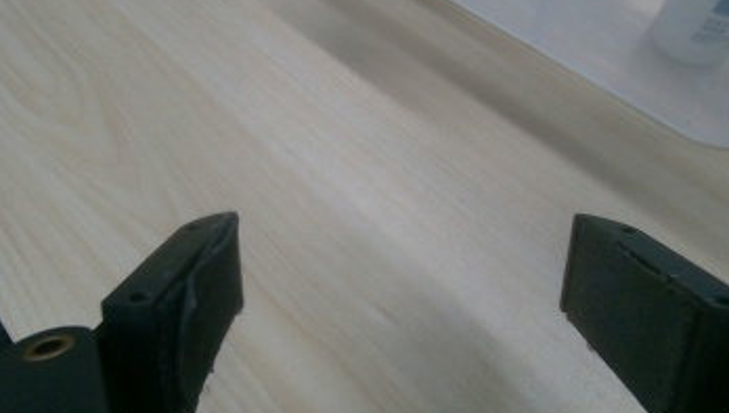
The distance from the camera to point (275,59) comes out to 19.7 cm.
The distance from the camera to point (210,231) comes out to 8.8 cm.
The distance from the camera to point (361,233) comes out to 16.1 cm.
The distance from the camera to point (254,393) comes out to 14.1 cm.
The distance from the camera to point (51,105) comes out to 19.6 cm.
The distance from the camera to point (300,231) comes out to 16.3 cm.
Point (533,141) is at a depth of 17.1 cm.
